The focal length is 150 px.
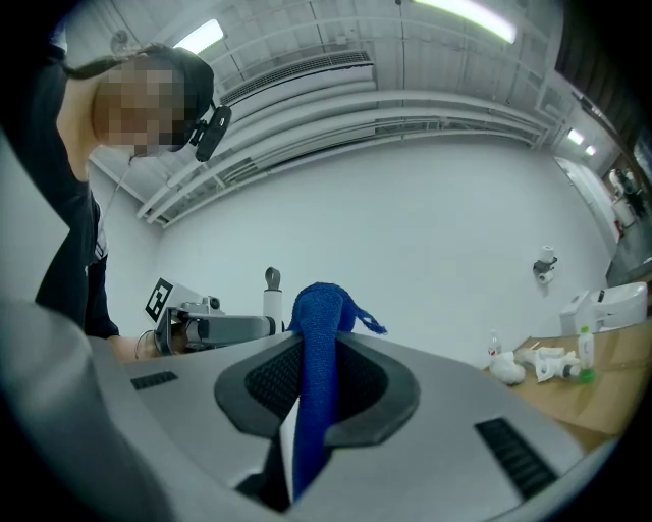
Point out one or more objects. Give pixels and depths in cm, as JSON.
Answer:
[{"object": "handle", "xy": [272, 302], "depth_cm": 16.8}, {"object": "cloth", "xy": [318, 342], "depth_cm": 9.3}]

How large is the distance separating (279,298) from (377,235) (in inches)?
35.07

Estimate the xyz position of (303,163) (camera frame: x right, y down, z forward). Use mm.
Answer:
(-199, -892, 1326)

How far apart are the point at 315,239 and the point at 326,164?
32.98 inches

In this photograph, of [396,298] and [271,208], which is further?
[271,208]

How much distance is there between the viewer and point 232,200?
4.941 feet

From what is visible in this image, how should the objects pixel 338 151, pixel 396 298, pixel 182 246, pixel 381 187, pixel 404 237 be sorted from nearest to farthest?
pixel 396 298, pixel 404 237, pixel 381 187, pixel 338 151, pixel 182 246

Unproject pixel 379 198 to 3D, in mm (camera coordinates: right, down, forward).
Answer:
(411, -436, 1060)

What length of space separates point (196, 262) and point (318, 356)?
1.743 metres

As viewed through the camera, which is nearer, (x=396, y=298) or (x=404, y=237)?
(x=396, y=298)

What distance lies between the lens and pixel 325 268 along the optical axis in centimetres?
93.9

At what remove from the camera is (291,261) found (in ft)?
3.330

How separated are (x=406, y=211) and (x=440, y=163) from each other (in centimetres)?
74.3

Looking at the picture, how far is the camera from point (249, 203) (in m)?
1.400

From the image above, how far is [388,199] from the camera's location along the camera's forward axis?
1.040m

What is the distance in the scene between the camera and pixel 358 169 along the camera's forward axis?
123.5cm

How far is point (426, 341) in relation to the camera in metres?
0.643

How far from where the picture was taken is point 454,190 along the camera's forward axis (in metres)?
0.942
